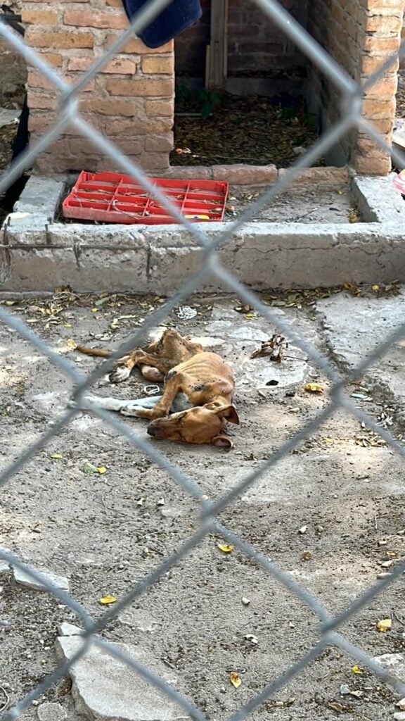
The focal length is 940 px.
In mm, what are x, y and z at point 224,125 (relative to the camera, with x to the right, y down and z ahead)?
(176, -1860, 7434)

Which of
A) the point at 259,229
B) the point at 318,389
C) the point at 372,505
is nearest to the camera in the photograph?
the point at 372,505

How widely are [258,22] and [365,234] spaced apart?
409 centimetres

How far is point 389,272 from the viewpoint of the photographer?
5.13 m

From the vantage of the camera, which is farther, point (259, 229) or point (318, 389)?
point (259, 229)

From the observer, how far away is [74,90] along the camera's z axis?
3.12 ft

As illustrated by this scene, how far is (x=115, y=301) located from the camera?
5.06 meters

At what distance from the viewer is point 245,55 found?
8508mm

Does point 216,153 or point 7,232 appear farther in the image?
point 216,153

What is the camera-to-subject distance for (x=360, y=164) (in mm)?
5797

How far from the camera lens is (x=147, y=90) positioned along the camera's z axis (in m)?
5.53

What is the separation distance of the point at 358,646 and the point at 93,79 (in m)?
3.87

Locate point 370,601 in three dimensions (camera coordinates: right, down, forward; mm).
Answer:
(531, 762, 2967)

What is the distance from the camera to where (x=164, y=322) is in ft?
16.2

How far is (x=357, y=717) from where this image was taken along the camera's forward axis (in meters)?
2.53

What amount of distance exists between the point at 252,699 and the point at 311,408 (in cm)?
170

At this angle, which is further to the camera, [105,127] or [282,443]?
[105,127]

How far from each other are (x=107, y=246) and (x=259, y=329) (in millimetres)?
936

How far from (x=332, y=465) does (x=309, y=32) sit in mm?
5504

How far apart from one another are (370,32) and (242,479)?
3022mm

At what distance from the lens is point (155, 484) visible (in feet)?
11.9

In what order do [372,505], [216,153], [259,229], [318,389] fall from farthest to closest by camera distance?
[216,153] > [259,229] > [318,389] > [372,505]

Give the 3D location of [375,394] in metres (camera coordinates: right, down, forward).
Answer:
(0.77, 0.15, 4.18)
